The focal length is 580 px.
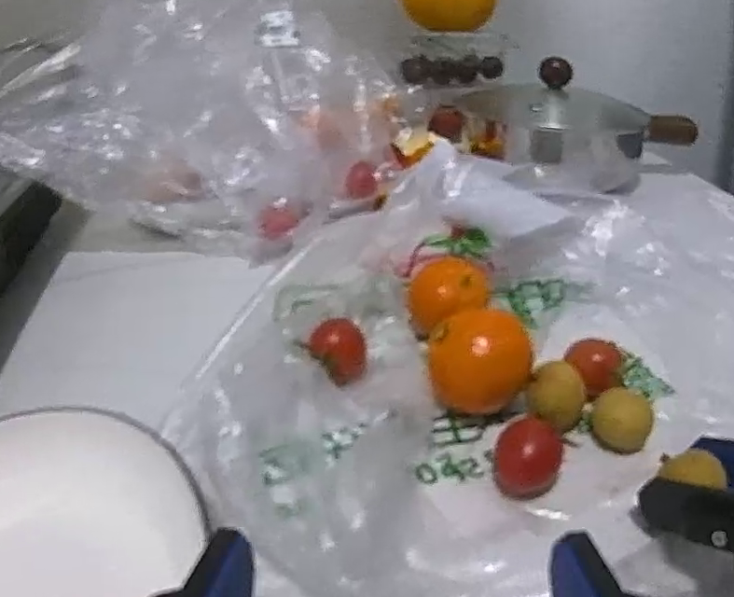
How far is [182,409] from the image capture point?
0.750 ft

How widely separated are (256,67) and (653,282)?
11.35 inches

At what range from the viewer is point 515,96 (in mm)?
455

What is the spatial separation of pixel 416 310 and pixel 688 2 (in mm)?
784

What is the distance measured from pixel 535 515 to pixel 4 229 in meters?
0.381

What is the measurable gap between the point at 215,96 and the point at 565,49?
0.543 m

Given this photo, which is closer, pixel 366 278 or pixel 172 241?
pixel 366 278

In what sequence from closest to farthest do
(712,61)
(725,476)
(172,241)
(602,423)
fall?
(725,476) → (602,423) → (172,241) → (712,61)

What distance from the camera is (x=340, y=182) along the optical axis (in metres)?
0.399

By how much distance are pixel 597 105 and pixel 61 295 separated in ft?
1.468

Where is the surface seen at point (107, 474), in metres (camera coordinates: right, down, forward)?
(-0.100, 0.063, 0.195)

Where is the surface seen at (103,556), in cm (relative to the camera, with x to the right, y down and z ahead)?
(-9.8, 9.0, 17.7)

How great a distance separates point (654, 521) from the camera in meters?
0.166

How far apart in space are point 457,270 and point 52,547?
8.50 inches

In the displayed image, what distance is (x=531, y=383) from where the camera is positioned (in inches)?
8.76

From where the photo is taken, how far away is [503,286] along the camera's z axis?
307mm

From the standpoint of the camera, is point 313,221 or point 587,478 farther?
point 313,221

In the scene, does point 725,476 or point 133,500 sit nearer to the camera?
point 725,476

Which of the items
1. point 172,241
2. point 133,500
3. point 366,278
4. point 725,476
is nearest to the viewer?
point 725,476

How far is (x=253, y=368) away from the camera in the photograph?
238mm

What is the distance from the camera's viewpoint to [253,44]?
36.7 centimetres

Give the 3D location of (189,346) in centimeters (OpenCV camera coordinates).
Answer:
(-9.6, 2.4, 30.0)

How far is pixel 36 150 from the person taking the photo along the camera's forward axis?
37.2cm
